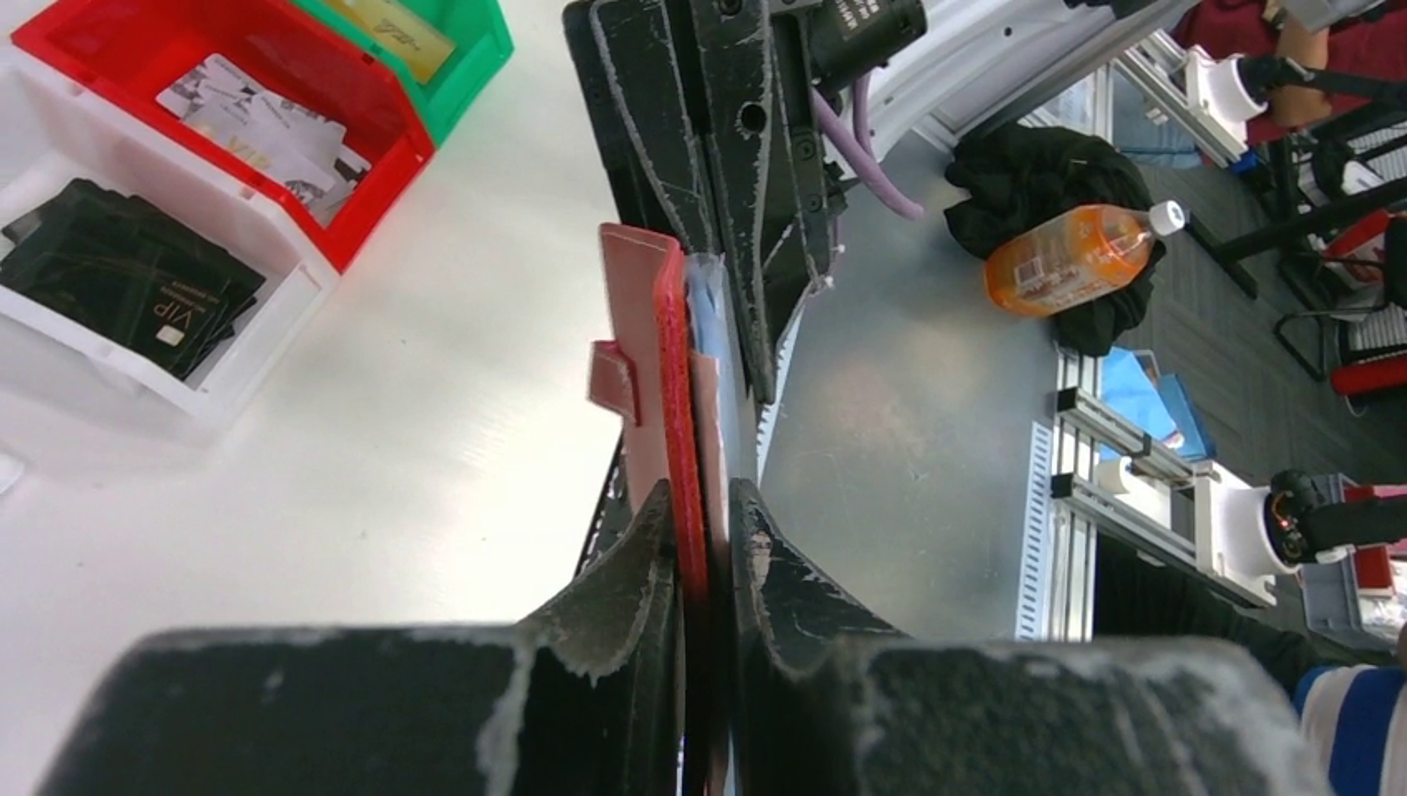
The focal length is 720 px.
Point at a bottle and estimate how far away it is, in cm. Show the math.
Location: (1077, 257)
Opposite edges: (1068, 210), (1102, 294)
Apparent span = sqrt((1102 - 1068)^2 + (294 - 210)^2) = 91 px
Physical span ≈ 9.6 cm
Depth = focal length * physical span / apparent span = 720 * 9.6 / 91 = 76.0 cm
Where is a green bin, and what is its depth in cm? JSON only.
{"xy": [477, 50], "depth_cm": 53.3}
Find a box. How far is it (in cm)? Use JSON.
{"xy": [125, 45], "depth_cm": 42.1}
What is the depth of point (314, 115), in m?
0.49
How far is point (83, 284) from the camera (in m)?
0.40
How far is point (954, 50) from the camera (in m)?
0.46
